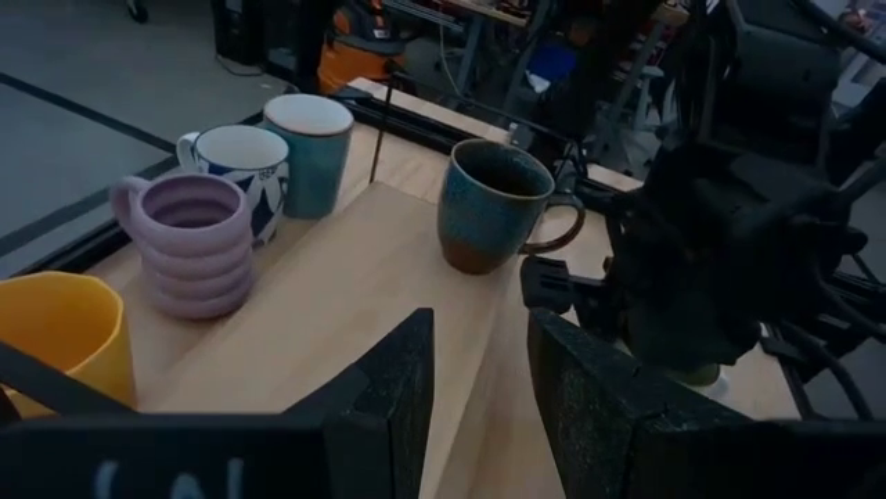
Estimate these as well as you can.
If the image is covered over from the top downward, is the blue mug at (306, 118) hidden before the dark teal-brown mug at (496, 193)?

yes

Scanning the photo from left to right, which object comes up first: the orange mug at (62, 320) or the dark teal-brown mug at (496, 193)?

the orange mug

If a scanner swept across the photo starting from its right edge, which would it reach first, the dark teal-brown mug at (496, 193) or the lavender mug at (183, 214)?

the dark teal-brown mug

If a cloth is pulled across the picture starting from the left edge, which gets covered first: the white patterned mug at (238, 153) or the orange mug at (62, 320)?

the orange mug

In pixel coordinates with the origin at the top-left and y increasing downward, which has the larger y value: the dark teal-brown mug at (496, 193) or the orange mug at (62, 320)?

the orange mug

